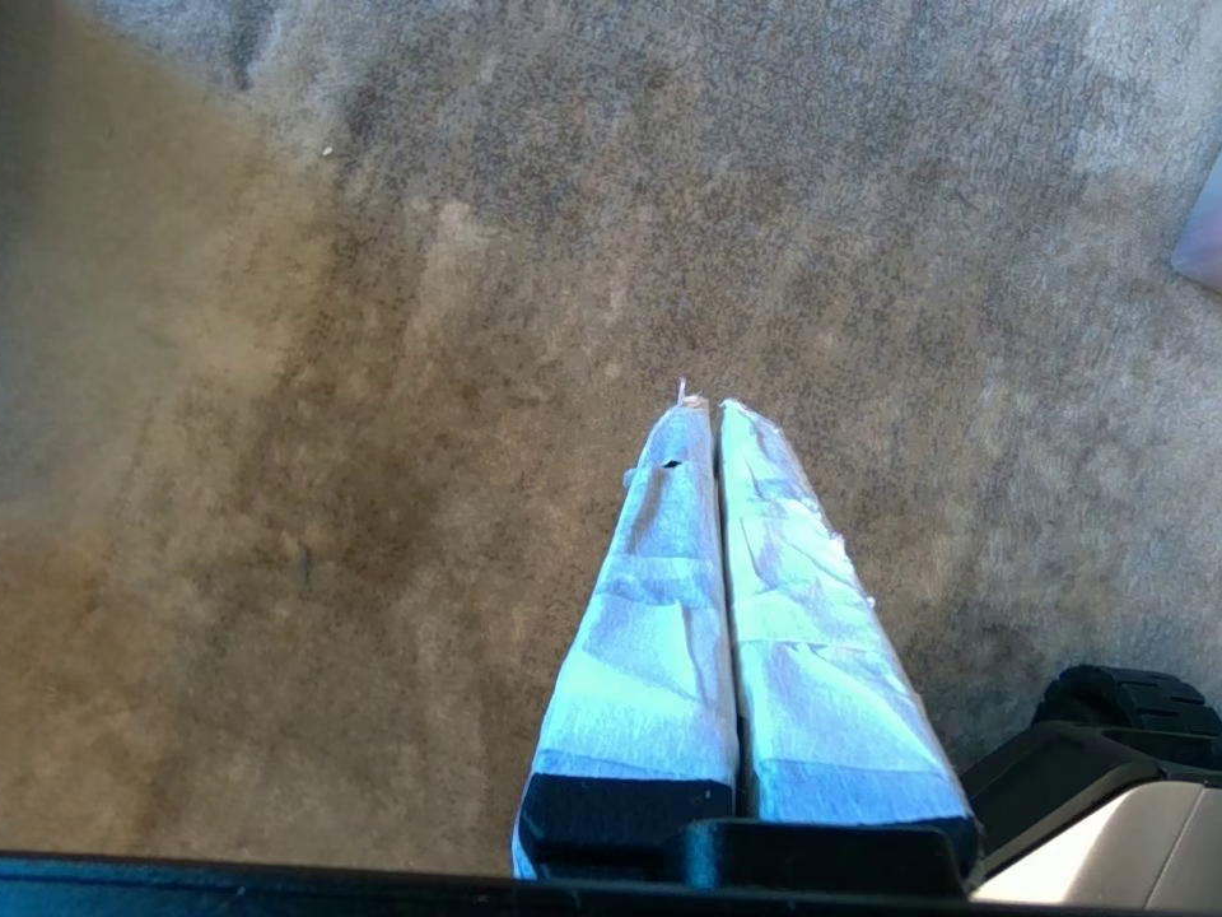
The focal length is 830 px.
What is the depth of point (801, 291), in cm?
57.2
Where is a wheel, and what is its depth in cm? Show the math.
Pixel: (1099, 696)
Edges: (1045, 692), (1207, 705)
Span in the image = sqrt((1207 - 1045)^2 + (705 - 692)^2) = 163 px
Actual span: about 10.5 cm
Distance = focal length * actual span / span in the image = 830 * 10.5 / 163 = 53.5 cm
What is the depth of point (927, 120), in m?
0.571
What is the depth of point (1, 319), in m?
0.562
